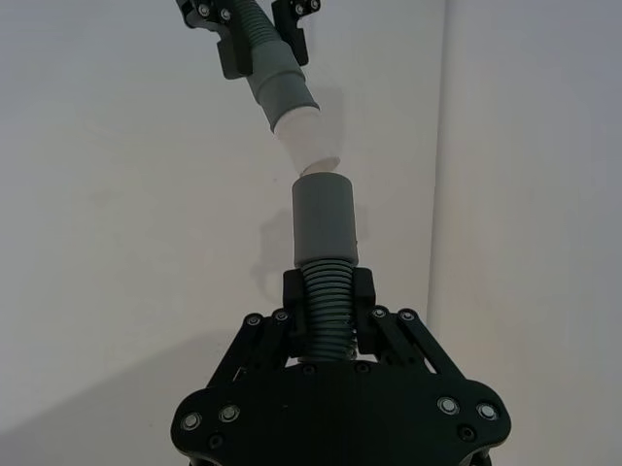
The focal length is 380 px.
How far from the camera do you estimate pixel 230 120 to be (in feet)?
0.93

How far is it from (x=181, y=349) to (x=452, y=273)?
0.770 ft

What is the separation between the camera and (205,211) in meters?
0.27

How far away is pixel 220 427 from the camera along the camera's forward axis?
3.99 inches

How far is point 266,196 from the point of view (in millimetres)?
290

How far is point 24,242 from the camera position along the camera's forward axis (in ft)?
0.76

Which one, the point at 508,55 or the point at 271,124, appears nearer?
the point at 271,124

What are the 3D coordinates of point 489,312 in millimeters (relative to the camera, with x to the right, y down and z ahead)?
(156, 70, 335)

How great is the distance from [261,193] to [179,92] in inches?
3.62

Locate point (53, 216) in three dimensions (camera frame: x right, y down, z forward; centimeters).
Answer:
(-16.3, -1.1, 23.8)

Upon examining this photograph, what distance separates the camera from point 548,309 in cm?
31.8

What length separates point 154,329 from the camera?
25.5cm

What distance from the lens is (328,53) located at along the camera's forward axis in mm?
313

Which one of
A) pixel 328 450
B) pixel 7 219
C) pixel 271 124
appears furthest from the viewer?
pixel 7 219

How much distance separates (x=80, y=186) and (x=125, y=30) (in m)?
0.11

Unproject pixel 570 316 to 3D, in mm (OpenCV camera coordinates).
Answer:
(207, 68, 305)

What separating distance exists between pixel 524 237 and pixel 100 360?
13.17 inches

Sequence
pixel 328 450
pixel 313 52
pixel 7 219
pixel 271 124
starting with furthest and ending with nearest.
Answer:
pixel 313 52
pixel 7 219
pixel 271 124
pixel 328 450

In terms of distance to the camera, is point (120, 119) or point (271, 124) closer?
point (271, 124)

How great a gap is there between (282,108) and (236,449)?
13.6 cm

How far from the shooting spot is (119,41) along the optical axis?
0.26 meters

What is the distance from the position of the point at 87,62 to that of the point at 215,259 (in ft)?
0.51
